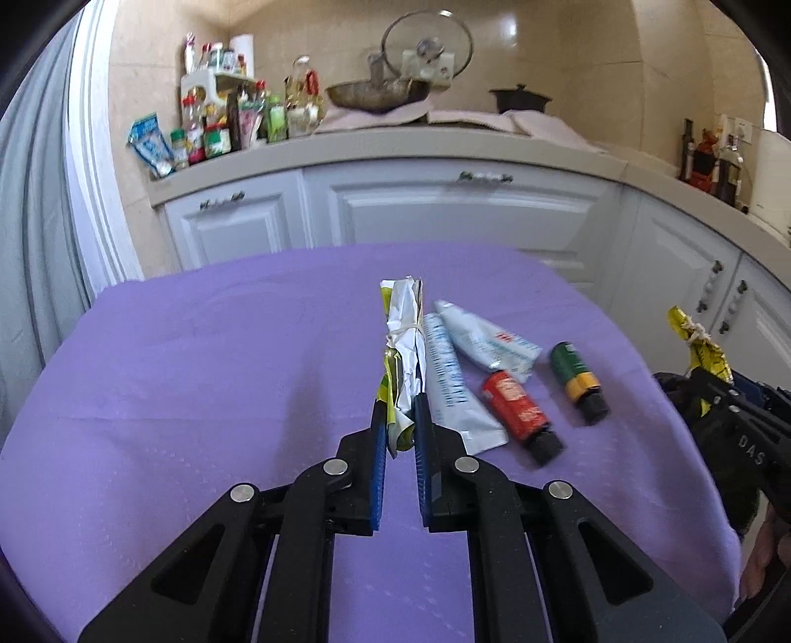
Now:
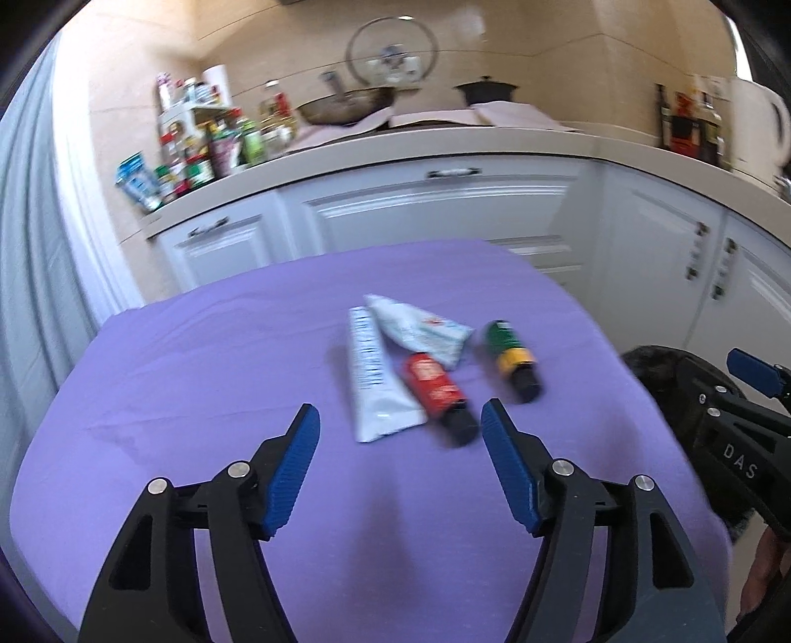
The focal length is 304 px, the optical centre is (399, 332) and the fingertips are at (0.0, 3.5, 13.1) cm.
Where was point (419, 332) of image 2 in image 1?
[488, 346]
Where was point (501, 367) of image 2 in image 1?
[572, 390]
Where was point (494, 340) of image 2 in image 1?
[562, 361]
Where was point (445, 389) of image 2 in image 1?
[532, 410]
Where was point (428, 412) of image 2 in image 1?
[512, 433]
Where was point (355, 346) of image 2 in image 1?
[437, 358]
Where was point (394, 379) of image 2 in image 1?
[473, 396]
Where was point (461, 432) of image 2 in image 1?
[543, 454]
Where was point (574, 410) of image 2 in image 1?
[630, 433]
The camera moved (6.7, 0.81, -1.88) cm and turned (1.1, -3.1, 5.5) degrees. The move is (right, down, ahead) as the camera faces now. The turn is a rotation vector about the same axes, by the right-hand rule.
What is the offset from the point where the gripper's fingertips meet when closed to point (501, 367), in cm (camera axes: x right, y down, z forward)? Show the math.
Same point in image 1: (572, 390)
Lens distortion: too large to triangulate
Depth ≈ 20.3 cm
Right of the camera ≈ 7.1 cm
Down from the camera ≈ 2.5 cm
From the fingertips = (right, down, depth) - fingertips = (7.1, 2.5, 20.3) - (0.0, 3.5, 13.1) = (7.1, -1.0, 7.2) cm
Between the fingers? no
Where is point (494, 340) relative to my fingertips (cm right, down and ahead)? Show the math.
Same point in image 1: (562, 361)
Lens distortion: too large to triangulate
Depth ≈ 21.9 cm
Right of the camera ≈ 7.0 cm
Down from the camera ≈ 0.6 cm
From the fingertips = (right, down, depth) - fingertips = (7.0, 0.6, 21.9) - (0.0, 3.5, 13.1) = (7.0, -2.9, 8.8) cm
Between the fingers? no
